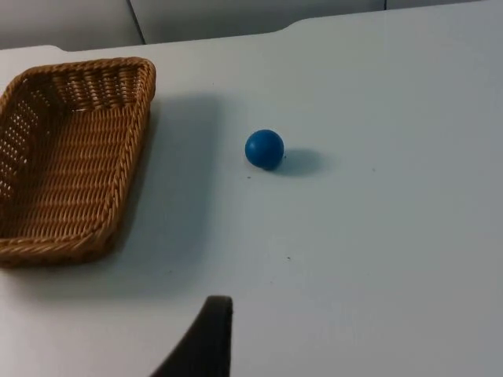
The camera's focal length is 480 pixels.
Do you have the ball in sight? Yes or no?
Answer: yes
